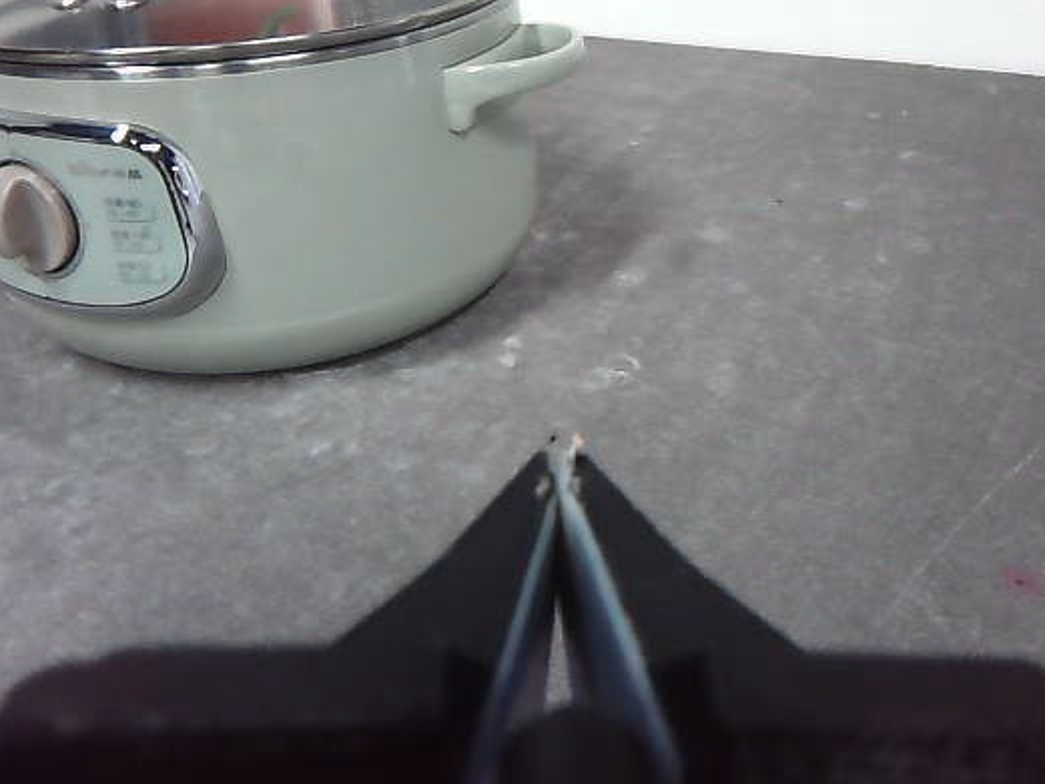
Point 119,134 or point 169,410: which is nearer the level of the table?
Point 169,410
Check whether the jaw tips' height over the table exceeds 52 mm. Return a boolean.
True
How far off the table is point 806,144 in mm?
About 0 mm
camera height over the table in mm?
About 219 mm
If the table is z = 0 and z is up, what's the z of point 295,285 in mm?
About 48 mm
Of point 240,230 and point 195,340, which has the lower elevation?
Point 195,340
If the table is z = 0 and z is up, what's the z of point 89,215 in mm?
About 84 mm
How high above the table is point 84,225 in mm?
About 80 mm
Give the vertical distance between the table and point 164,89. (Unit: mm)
About 126 mm
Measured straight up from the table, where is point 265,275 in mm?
About 54 mm
